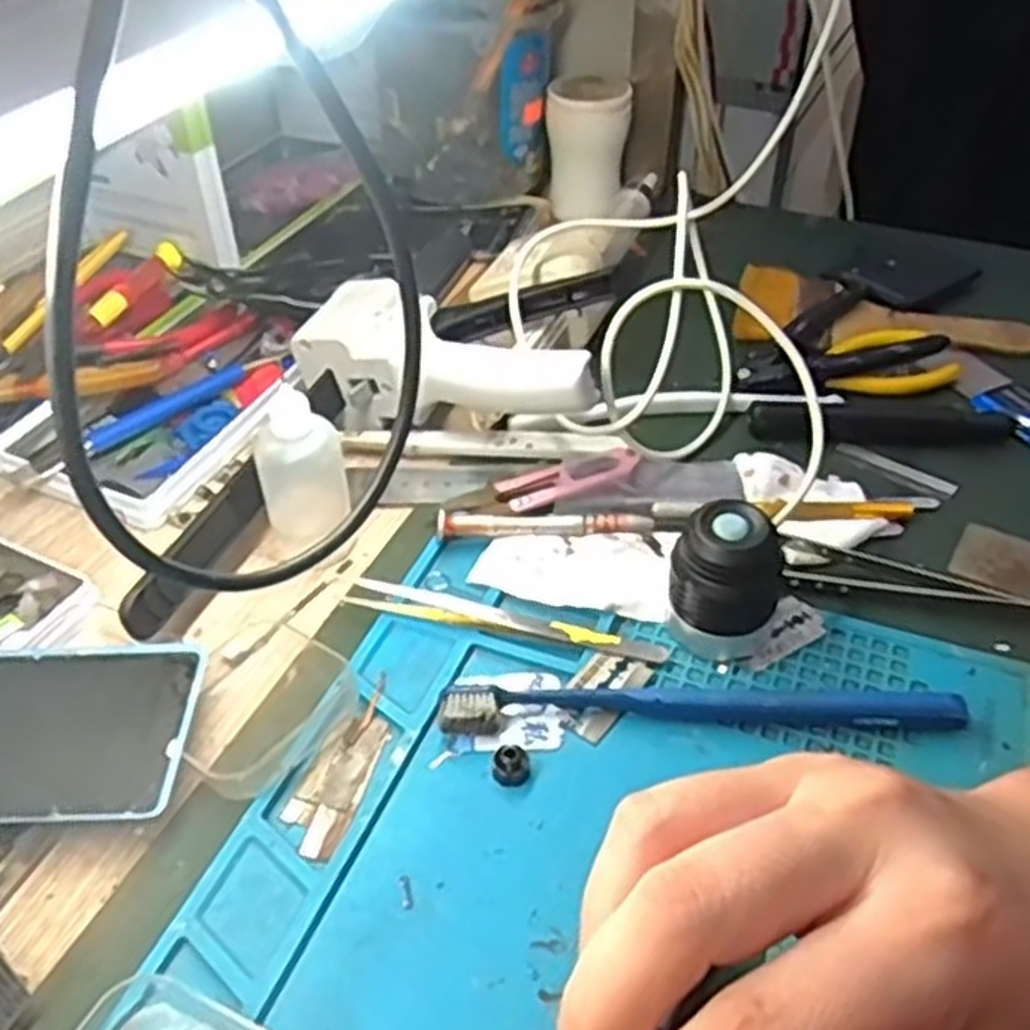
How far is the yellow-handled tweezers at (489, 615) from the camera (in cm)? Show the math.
Opposite edges: (351, 596), (668, 658)
Real size across the view ≈ 12.7 cm
Size in the image = √((668 − 351)² + (658 − 596)²) = 323 px
Focal length ≈ 990 px
Depth = focal length × real size / size in the image = 990 × 12.7 / 323 = 38.9 cm
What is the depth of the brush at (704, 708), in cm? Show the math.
Opposite edges: (439, 708), (966, 708)
Real size across the view ≈ 19.0 cm
Size in the image = 966 − 439 = 527 px
Depth = focal length × real size / size in the image = 990 × 19.0 / 527 = 35.7 cm
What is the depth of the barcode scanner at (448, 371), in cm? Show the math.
Opposite edges: (297, 369), (587, 350)
Real size across the view ≈ 13.7 cm
Size in the image = √((587 − 297)² + (369 − 350)²) = 291 px
Depth = focal length × real size / size in the image = 990 × 13.7 / 291 = 46.6 cm
